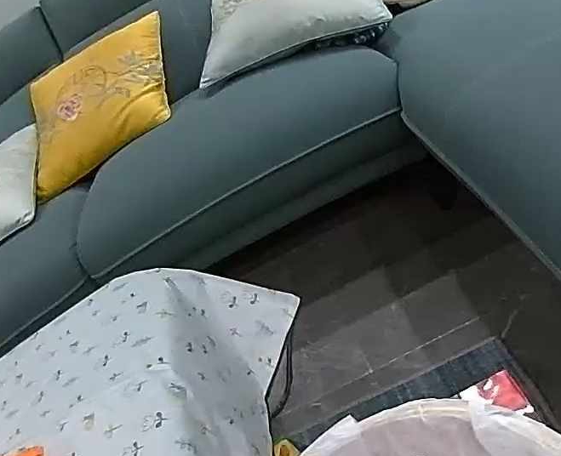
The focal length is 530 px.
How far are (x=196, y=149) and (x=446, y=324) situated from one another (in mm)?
566

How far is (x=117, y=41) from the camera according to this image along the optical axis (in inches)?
50.61

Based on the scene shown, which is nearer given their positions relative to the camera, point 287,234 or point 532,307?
point 532,307

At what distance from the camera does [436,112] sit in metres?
0.775

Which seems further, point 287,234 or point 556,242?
point 287,234

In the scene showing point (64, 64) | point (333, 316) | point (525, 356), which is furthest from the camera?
point (64, 64)

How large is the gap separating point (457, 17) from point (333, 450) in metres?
0.877

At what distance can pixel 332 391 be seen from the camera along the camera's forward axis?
886 millimetres

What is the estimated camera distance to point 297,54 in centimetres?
109.9

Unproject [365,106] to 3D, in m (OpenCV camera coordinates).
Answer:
(0.148, -0.226, 0.950)

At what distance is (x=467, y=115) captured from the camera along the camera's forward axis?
2.249 ft

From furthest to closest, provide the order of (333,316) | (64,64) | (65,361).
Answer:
1. (64,64)
2. (333,316)
3. (65,361)

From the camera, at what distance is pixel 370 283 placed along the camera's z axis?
1067 mm

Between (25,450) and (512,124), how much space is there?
0.637 m

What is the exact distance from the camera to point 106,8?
1.411 metres

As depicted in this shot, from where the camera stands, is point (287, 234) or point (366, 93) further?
point (287, 234)

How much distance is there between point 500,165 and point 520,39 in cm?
28.4

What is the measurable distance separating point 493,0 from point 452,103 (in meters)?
0.385

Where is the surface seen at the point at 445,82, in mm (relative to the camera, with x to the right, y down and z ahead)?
(242, -234, 771)

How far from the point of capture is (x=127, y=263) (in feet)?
3.252

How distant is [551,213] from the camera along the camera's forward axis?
1.635 ft

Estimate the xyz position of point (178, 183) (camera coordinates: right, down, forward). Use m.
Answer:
(-0.192, -0.088, 0.981)

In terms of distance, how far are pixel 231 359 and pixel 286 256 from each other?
0.750m
